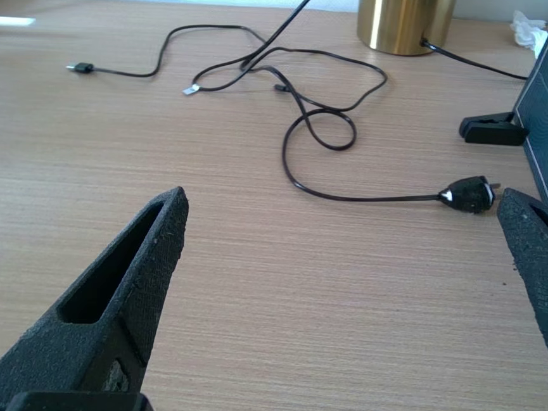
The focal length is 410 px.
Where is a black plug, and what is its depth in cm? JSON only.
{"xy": [469, 195], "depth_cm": 32.7}
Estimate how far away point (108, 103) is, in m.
0.433
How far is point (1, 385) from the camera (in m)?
0.062
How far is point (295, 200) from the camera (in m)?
0.348
